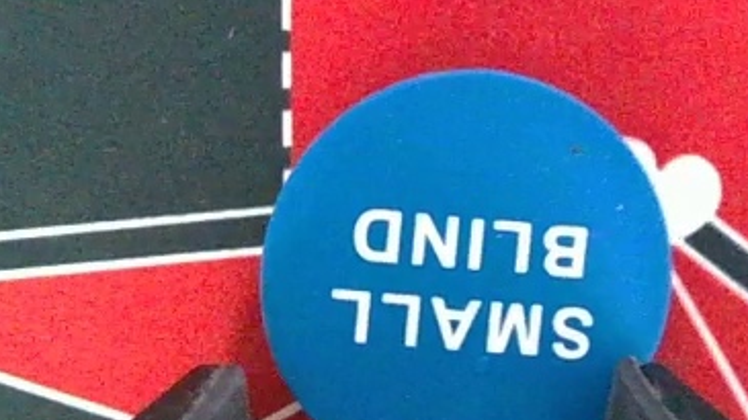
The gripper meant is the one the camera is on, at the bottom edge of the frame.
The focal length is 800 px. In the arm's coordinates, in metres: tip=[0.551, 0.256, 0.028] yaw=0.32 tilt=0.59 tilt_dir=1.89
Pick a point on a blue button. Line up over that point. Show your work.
Blue button: at (466, 246)
Spot straight below the gripper: (427, 411)
Error right in the image ≈ 0.004 m
Error up in the image ≈ 0.020 m
Image right, in the arm's axes = (cos(yaw), sin(yaw)) = (cos(0.32), sin(0.32)) = (0.949, 0.315)
Image up, in the arm's axes = (-sin(yaw), cos(yaw)) = (-0.315, 0.949)
Move = error right × image right + error up × image up = 0.004 × (0.949, 0.315) + 0.020 × (-0.315, 0.949) = (-0.003, 0.020) m
New position = tip + move = (0.551, 0.256) + (-0.003, 0.020) = (0.548, 0.276) m
Distance to move = √((-0.003)² + 0.020²) = 0.02022 m
Lined up already (within 0.02 m)? 0.02022 ≥ 0.02, so no
